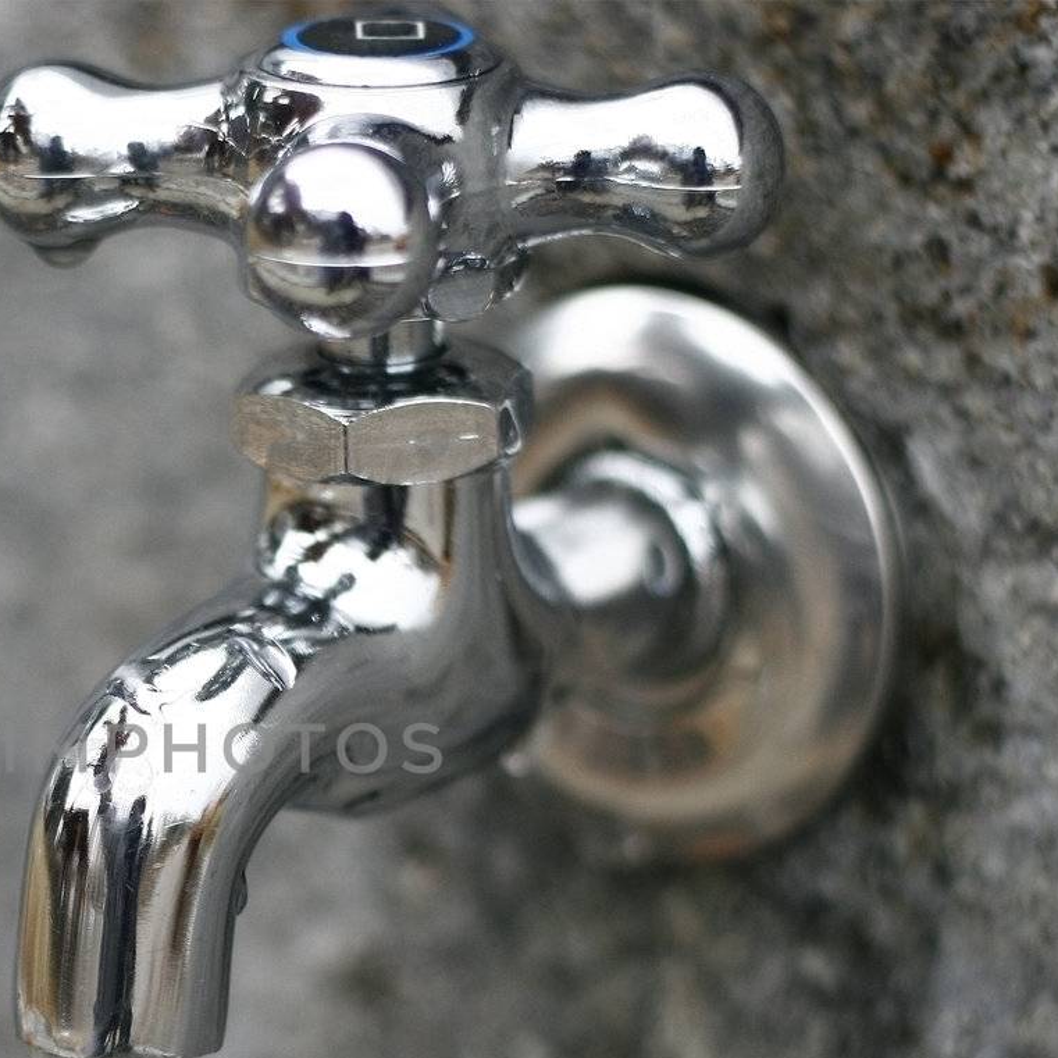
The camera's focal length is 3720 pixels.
Q1. Could you tell me how far apart the faucet spout at column 257, row 738 and the escutcheon at column 765, row 556 really are?
(A) 0.105 meters
(B) 0.064 meters
(C) 0.174 meters
A1. (B)

Q2. What's the depth to the hexagonal nut at column 384, row 419?
(A) 0.204 meters
(B) 0.299 meters
A2. (B)

Q3. How far away does the surface at column 644, row 816 sit from the point where this was shot?
(A) 0.353 meters
(B) 0.652 meters
A3. (A)

Q4. How far are the cross-shaped tap handle at column 378, row 166 and the blue index button at column 378, row 36 from each other?
(A) 0.066 meters
(B) 0.031 meters
(C) 0.096 meters
(D) 0.045 meters
A4. (B)

Q5. What distance separates the escutcheon at column 765, row 556 from the camera?
(A) 0.233 meters
(B) 0.333 meters
A5. (B)

Q6. Camera-to-faucet spout at column 257, row 738 range?
(A) 0.294 meters
(B) 0.791 meters
(C) 0.179 meters
(D) 0.482 meters
A6. (A)

Q7. Could you work out the distance between the faucet body at column 416, row 516 and the hexagonal nut at column 384, row 419?
A7. 0.011 meters

